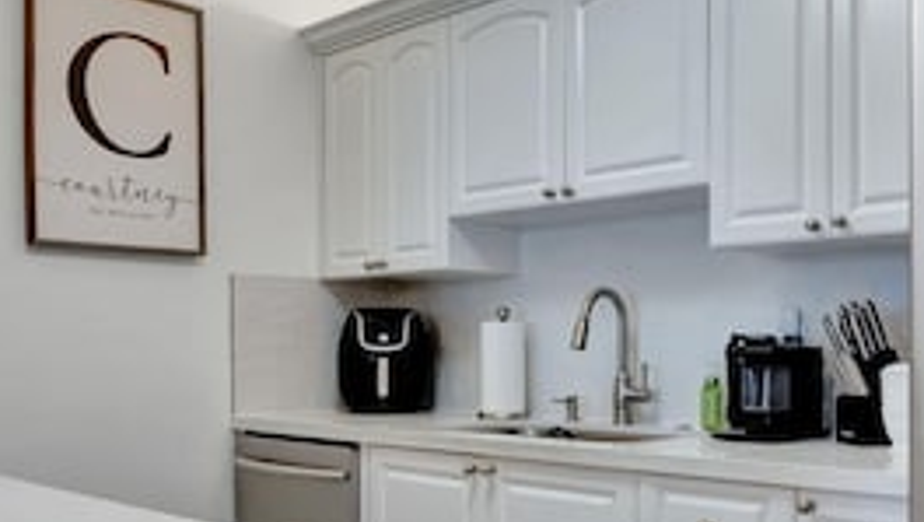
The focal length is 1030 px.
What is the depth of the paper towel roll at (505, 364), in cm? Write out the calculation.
Endpoints: (502, 320), (503, 420)
Real span ~ 31.0 cm
Span in pixels = sqrt((503 - 502)**2 + (420 - 320)**2) = 100 px
Depth = focal length * real span / span in pixels = 1030 * 31.0 / 100 = 319.3 cm
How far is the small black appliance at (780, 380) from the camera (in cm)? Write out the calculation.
Endpoints: (774, 333), (774, 441)
Real span ~ 25.6 cm
Span in pixels = 441 - 333 = 108 px
Depth = focal length * real span / span in pixels = 1030 * 25.6 / 108 = 244.1 cm
